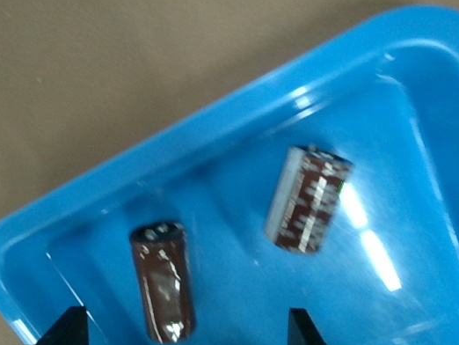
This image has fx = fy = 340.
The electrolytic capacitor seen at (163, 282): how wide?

About 25 millimeters

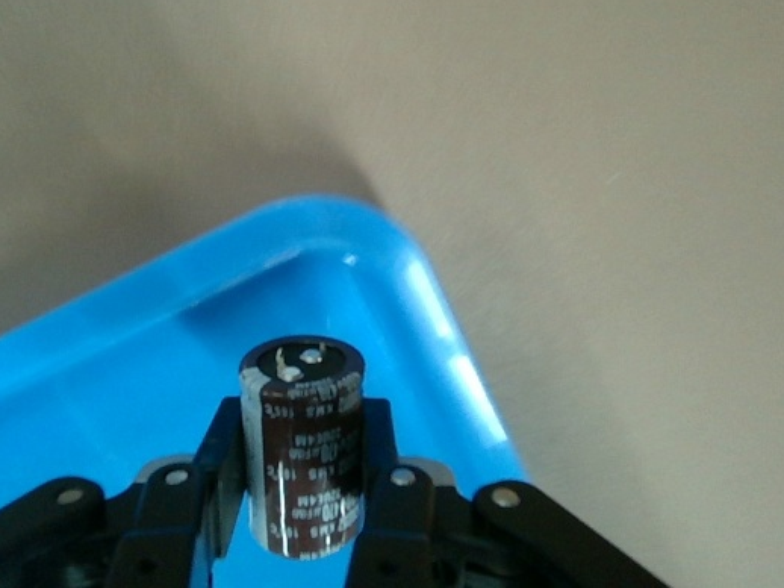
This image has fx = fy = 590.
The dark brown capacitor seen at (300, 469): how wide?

About 27 millimeters

